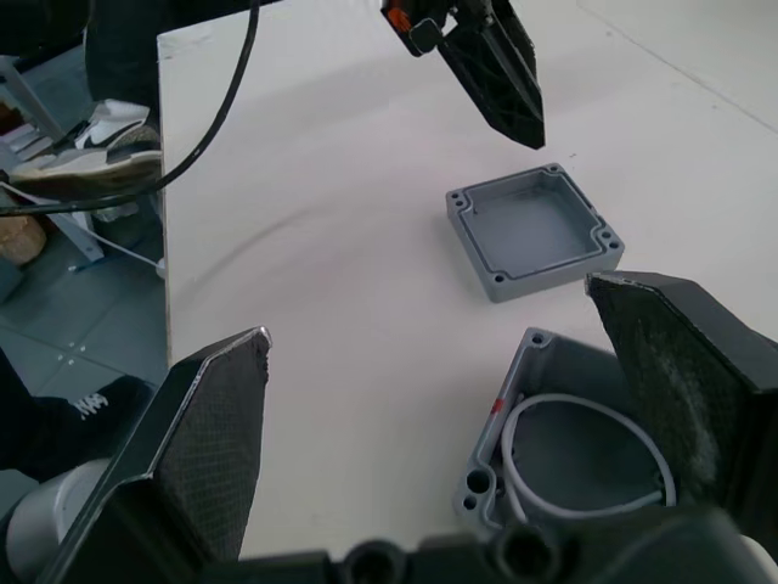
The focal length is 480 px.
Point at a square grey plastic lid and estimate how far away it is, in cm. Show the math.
Position in the image: (533, 236)
Endpoints: (466, 249), (596, 213)
Size in the image = sqrt((596 - 466)^2 + (249 - 213)^2) = 135 px
Actual size ≈ 7.2 cm
Distance = focal length * actual size / size in the image = 480 * 7.2 / 135 = 25.6 cm
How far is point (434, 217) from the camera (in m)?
0.275
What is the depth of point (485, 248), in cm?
25.0
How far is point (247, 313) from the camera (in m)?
0.245
